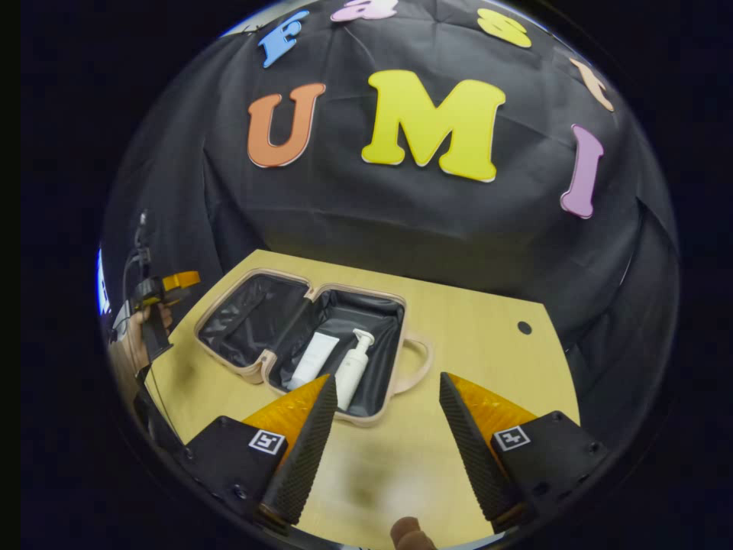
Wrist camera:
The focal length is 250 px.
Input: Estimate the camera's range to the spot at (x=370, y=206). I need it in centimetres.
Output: 66.4 centimeters.
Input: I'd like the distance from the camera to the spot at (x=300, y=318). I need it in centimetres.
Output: Depth: 49.6 centimeters.
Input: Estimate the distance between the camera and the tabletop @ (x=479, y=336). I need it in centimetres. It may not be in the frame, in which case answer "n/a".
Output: I'd say 53.1 centimeters.
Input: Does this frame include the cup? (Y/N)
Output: N.
